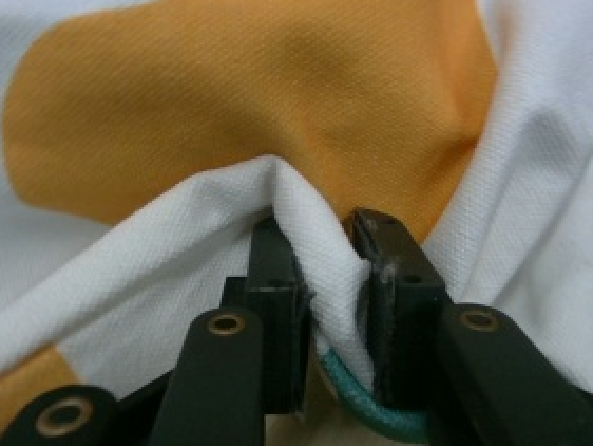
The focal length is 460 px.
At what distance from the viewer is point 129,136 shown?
0.12 metres

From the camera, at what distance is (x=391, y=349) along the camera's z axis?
0.08 m

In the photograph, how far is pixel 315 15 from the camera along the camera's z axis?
4.70 inches

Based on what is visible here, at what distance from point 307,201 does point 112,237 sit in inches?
1.74

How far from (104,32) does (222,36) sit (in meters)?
0.03

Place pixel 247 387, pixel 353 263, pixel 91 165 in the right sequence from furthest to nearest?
pixel 91 165
pixel 353 263
pixel 247 387

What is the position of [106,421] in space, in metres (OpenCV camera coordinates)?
(-0.025, 0.026, 0.059)

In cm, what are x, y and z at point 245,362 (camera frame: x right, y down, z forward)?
(-0.7, 2.0, 6.5)

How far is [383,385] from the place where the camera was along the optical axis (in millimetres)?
83

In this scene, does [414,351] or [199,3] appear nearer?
[414,351]

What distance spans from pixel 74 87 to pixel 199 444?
3.91 inches

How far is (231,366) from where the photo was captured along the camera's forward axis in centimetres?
6.4

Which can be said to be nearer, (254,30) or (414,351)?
(414,351)

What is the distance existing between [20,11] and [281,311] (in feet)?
0.31

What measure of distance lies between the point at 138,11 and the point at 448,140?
0.09 metres

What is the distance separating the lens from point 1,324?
3.72 inches

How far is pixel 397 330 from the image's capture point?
3.14 inches

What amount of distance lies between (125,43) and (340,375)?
94 mm

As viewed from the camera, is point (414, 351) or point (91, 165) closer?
point (414, 351)

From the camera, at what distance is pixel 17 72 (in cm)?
9.3

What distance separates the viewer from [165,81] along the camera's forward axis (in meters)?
0.12

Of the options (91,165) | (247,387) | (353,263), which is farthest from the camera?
(91,165)

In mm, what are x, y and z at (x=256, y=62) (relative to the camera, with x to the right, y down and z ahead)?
(-10, -42, 118)
